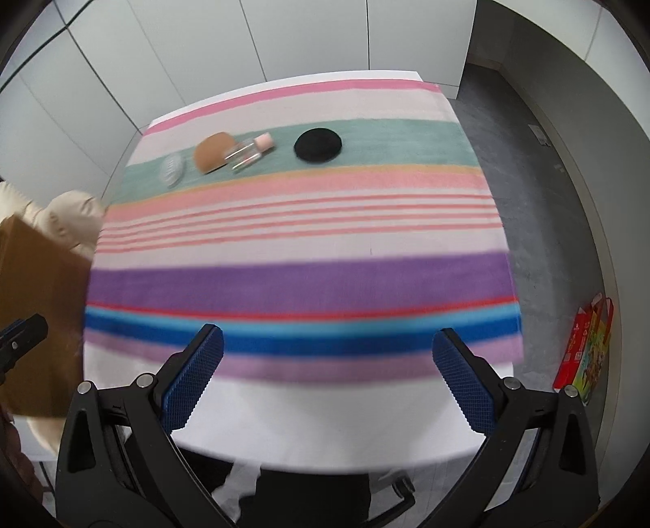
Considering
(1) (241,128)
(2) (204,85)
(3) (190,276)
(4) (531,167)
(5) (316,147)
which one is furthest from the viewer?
(2) (204,85)

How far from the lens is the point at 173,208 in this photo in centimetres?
27.6

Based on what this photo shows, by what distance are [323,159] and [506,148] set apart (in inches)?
39.76

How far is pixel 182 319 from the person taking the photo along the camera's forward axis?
0.733ft

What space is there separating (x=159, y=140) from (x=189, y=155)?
0.396ft

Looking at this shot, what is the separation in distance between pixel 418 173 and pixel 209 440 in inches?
14.12

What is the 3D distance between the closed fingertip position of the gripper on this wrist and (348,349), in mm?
83

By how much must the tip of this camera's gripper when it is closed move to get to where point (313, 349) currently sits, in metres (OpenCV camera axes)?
(-0.012, 0.042, 0.073)

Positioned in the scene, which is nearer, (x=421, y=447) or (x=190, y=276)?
(x=421, y=447)

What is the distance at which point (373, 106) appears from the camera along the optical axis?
0.993 ft

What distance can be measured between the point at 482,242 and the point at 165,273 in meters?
0.344

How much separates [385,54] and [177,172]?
990 millimetres

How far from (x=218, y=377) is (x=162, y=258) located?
0.507 feet

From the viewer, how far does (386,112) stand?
0.295 meters

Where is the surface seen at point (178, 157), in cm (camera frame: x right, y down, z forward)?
(-21.8, -14.6, 30.1)

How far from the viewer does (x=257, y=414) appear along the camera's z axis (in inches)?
7.33

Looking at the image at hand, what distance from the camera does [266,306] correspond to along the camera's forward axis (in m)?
0.220

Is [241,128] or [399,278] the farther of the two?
[241,128]

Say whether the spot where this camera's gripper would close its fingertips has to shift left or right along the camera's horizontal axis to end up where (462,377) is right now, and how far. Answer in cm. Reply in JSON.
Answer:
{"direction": "right", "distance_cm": 5.0}

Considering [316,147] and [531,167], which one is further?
[531,167]

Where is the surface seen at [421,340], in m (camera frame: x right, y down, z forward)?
(0.081, 0.071, 0.195)

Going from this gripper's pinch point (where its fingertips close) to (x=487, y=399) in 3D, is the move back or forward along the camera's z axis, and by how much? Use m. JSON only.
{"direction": "back", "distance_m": 0.071}

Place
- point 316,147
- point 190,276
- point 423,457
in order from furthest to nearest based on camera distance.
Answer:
1. point 316,147
2. point 190,276
3. point 423,457

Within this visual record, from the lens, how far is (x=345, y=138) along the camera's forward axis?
0.926ft

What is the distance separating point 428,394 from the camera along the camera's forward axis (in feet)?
0.584

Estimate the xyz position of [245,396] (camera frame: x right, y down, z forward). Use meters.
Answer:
(-0.074, 0.126, 0.193)

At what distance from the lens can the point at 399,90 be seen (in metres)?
0.315
